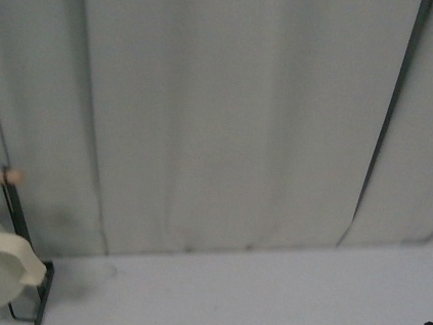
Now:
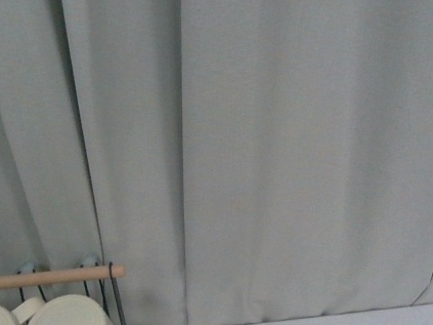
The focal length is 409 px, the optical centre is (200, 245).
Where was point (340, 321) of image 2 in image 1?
[263, 256]
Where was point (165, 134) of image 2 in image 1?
[66, 30]
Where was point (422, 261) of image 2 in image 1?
[344, 201]
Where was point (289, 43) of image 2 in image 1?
out of view
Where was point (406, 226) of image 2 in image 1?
[328, 160]
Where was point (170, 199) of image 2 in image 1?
[77, 106]
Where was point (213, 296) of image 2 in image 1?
[130, 219]
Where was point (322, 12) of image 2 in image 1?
out of view
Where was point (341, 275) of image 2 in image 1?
[262, 208]
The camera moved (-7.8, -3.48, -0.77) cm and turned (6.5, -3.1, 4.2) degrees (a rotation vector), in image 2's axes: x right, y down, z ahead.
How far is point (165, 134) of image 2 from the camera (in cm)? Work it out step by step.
Match in image 1: (66, 30)
Lens distortion: small
With the camera's turn undone = (66, 30) rotated by (-6.5, 3.1, -4.2) degrees = (83, 98)
Shift in x = 83 - 165 = -82 px
Pixels from centre = 83 - 200 = -117 px
Depth = (focal length * move right - pixels from centre * move ahead) / shift = (409 * (-7.8) - (-117) * (-0.77)) / (-82) = (-3190.2 - 90.09) / (-82) = -3280.29 / (-82) = 40.0 cm
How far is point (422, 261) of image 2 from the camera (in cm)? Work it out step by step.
Match in image 1: (344, 201)
Lens distortion: small
With the camera's turn undone = (344, 201) rotated by (-6.5, 3.1, -4.2) degrees = (366, 236)
Shift in x = 366 - 422 = -56 px
Pixels from centre = 366 - 200 = 166 px
Depth = (focal length * move right - pixels from centre * move ahead) / shift = (409 * (-7.8) - 166 * (-0.77)) / (-56) = (-3190.2 - (-127.82)) / (-56) = -3062.38 / (-56) = 54.7 cm
